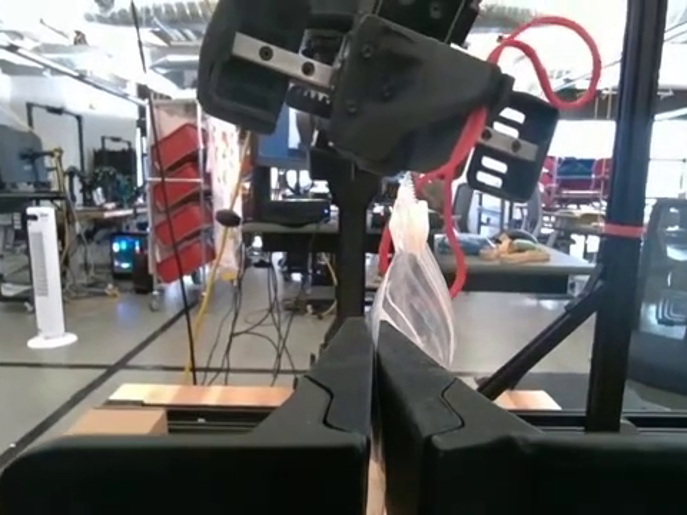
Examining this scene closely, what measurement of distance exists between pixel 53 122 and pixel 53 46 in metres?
0.864

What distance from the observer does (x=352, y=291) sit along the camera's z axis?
0.628m

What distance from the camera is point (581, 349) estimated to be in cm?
317.6

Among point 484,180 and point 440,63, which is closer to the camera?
point 440,63

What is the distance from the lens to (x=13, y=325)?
11.608 ft

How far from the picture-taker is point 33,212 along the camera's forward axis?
3.138m

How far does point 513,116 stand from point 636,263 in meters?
0.465

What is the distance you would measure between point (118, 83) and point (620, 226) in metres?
5.729

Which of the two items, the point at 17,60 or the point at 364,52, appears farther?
the point at 17,60

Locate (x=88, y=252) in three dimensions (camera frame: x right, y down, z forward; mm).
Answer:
(-2701, -53, 4791)

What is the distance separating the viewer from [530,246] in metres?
1.178

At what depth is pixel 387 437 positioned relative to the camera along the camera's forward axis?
83 mm

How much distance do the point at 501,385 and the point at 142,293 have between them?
456.3cm

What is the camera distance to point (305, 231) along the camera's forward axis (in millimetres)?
1059

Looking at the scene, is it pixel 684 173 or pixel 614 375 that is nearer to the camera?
pixel 614 375

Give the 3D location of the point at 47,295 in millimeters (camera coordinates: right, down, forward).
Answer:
(-2098, 269, 3198)

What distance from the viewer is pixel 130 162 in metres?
5.026

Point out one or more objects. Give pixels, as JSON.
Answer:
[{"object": "clear bag", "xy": [400, 318]}]
